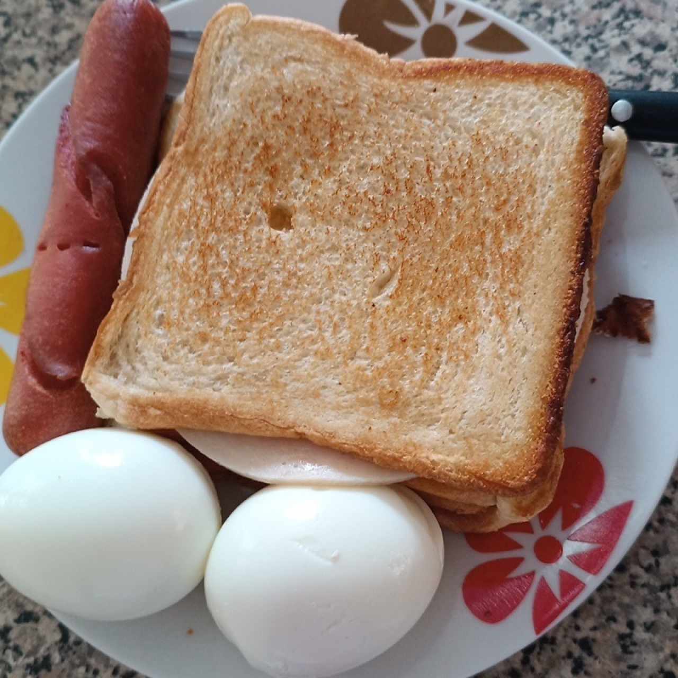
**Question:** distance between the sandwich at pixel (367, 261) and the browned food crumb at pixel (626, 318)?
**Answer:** Looks like 0.066 m.

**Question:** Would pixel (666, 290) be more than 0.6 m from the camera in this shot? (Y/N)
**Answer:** N

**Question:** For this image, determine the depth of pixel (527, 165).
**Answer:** Roughly 0.255 m from the viewpoint.

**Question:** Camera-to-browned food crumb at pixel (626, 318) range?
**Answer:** It's roughly 0.261 m from the lens.

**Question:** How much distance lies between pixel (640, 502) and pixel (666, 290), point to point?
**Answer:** Just about 0.053 m.

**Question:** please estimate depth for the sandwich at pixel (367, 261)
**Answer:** It's 0.259 m away.

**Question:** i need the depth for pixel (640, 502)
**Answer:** It's roughly 0.254 m from the lens.

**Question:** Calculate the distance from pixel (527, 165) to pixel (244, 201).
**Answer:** roughly 0.071 m

